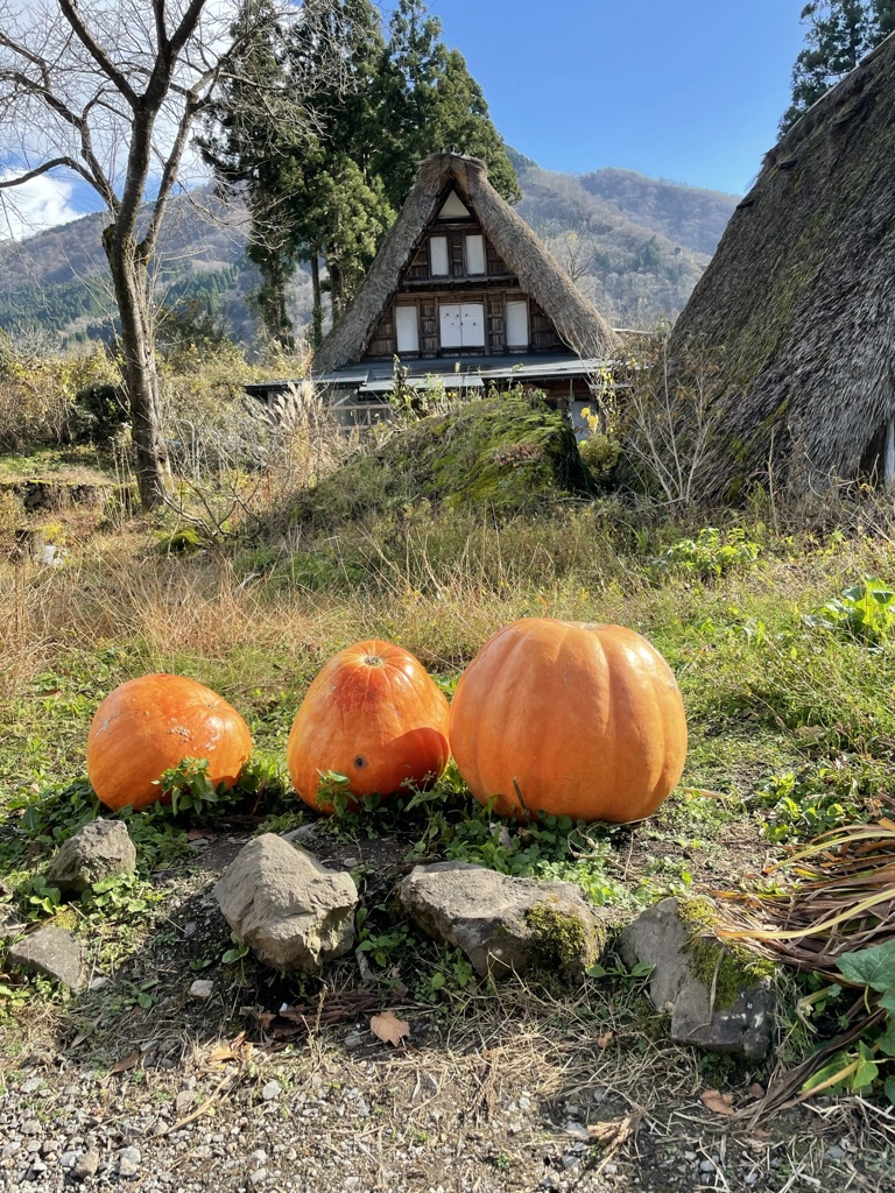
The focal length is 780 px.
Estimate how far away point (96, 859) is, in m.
2.43
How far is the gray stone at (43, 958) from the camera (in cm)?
212.9
